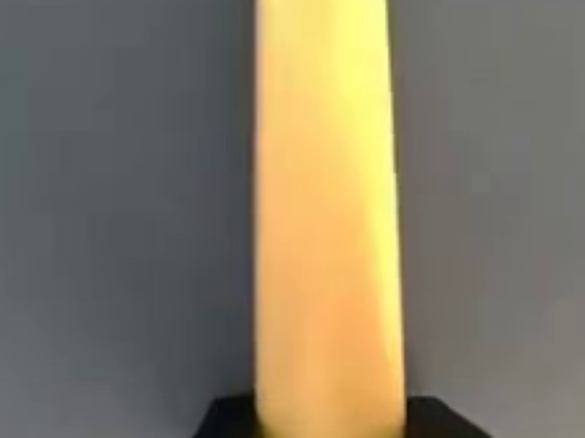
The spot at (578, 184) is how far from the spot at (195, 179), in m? 0.044 m
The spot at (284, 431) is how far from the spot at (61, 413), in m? 0.027 m
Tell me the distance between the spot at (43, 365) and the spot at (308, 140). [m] 0.040 m
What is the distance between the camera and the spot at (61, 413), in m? 0.098 m
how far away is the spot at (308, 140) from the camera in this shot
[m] 0.086 m
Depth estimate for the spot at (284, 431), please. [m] 0.093 m
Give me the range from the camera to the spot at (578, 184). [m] 0.100 m
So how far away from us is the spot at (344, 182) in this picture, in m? 0.087 m
